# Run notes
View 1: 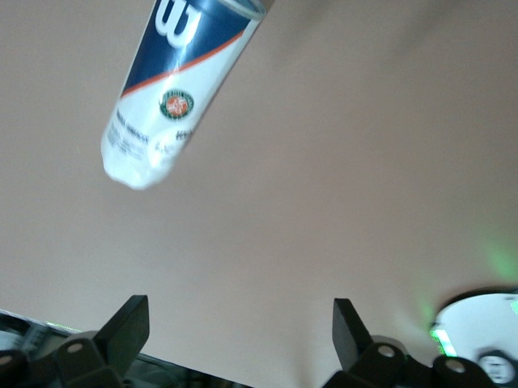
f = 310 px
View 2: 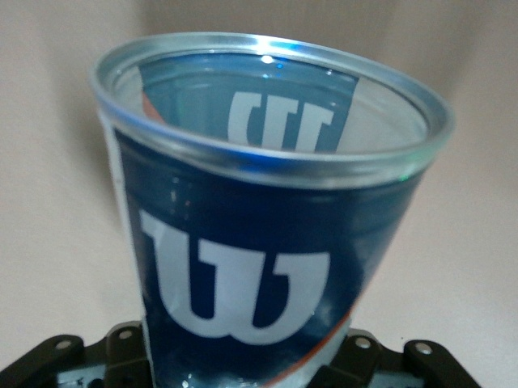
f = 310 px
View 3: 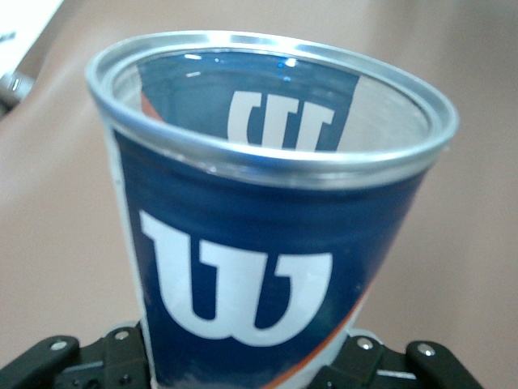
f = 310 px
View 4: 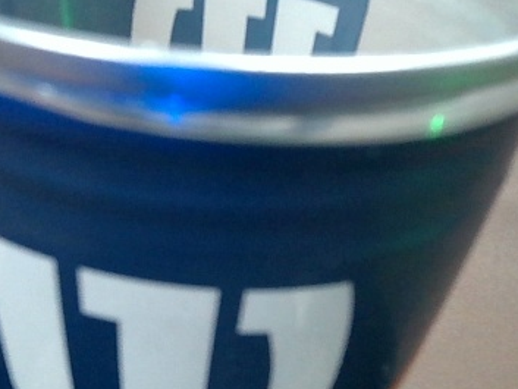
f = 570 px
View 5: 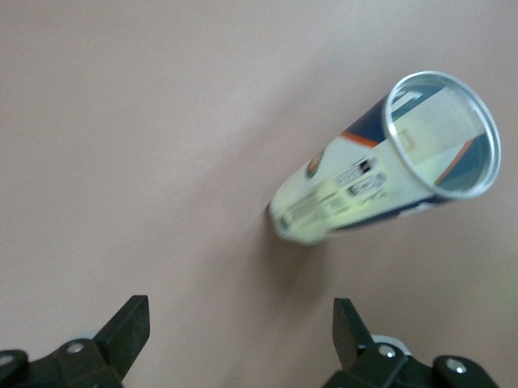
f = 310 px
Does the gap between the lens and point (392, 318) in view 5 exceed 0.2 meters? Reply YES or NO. YES.
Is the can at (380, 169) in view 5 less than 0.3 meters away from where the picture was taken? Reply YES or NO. YES.
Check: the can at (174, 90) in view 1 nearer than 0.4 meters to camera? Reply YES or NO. YES.
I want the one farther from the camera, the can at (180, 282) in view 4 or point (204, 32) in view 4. Point (204, 32) in view 4 is more distant.
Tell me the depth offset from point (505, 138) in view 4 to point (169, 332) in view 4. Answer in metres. Around -0.043 meters, I think.
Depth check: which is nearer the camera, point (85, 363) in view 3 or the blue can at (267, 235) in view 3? Looks like the blue can at (267, 235) in view 3.
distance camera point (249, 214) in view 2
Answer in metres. Its depth is about 0.064 meters.
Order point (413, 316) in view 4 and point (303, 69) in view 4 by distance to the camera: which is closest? Point (303, 69) in view 4 is in front.
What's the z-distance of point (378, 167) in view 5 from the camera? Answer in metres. Point (378, 167) in view 5 sits about 0.197 meters away.
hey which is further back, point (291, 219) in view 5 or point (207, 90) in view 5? My answer is point (207, 90) in view 5.
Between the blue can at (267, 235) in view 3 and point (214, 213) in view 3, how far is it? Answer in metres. It comes to 0.013 meters.
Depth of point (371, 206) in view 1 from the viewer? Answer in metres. Roughly 0.416 meters.
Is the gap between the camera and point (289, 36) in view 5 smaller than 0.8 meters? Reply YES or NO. YES.
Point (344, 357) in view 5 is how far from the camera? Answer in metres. Roughly 0.129 meters.
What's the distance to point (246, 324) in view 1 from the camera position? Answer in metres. Roughly 0.655 meters.
